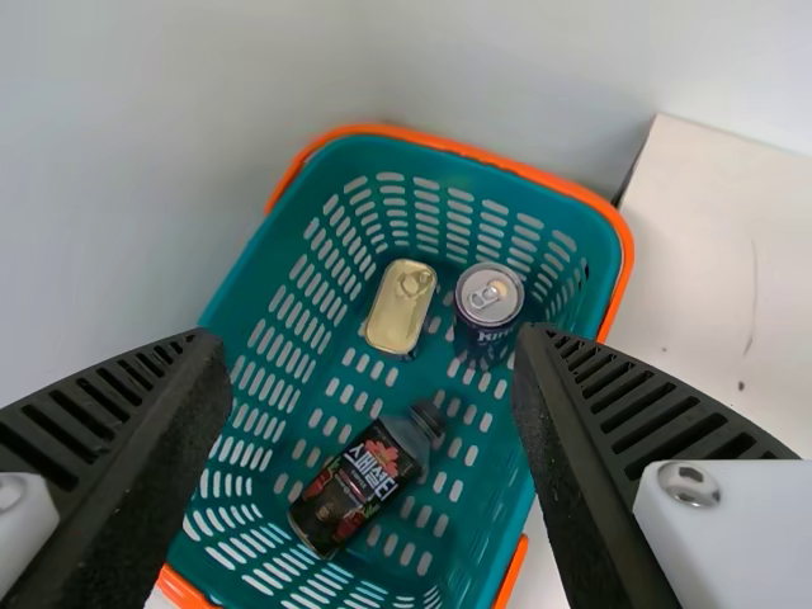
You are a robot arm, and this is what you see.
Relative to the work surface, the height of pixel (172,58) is 119 mm.
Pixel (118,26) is 159 mm above the work surface.
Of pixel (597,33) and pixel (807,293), pixel (597,33) is higher.
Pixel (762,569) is 323 mm above the work surface.
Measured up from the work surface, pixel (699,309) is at 0 mm.
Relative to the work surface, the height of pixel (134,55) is 140 mm.
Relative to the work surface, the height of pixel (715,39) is 84 mm.
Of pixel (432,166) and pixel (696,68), pixel (432,166) is lower.
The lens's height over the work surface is 388 mm.
